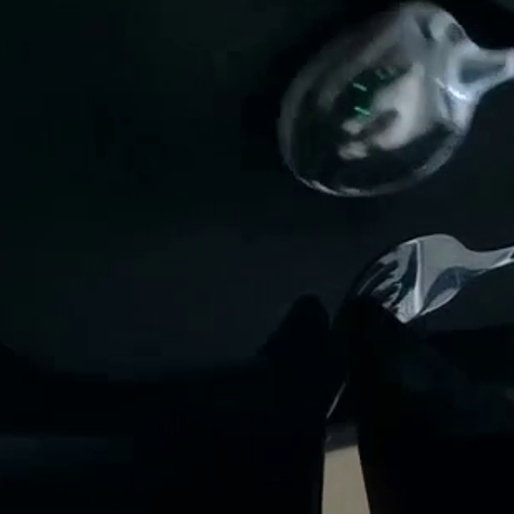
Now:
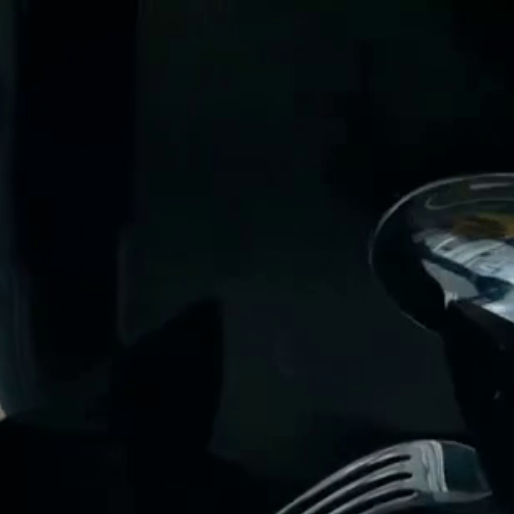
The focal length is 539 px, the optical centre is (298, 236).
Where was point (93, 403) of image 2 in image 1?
on the gripper
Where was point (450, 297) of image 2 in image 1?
on the gripper
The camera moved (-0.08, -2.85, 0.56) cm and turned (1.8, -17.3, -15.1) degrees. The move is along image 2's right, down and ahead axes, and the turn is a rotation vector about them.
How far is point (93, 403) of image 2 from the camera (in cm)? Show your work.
In image 1: it moves with the camera, so can't triangulate
Depth by eye ≈ 6.2 cm
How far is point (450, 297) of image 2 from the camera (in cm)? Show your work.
In image 1: it moves with the camera, so can't triangulate
Depth by eye ≈ 11.7 cm
